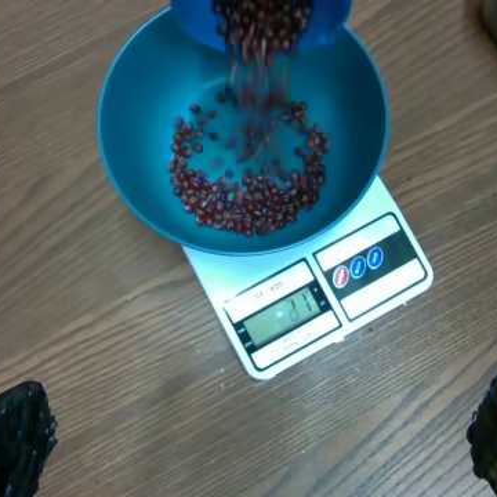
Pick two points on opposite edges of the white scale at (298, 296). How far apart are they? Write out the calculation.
Physical span: about 15.1 cm
Edges: (219, 317), (406, 223)
Apparent span = sqrt((406 - 219)^2 + (317 - 223)^2) = 209 px
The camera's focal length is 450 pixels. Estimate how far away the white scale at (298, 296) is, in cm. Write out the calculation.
Distance = focal length * physical span / apparent span = 450 * 15.1 / 209 = 32.5 cm
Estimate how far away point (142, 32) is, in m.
0.268
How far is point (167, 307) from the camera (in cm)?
33.5
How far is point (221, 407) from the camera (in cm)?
32.0
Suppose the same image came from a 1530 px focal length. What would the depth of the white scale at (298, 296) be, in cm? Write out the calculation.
Distance = focal length * physical span / apparent span = 1530 * 15.1 / 209 = 110.5 cm
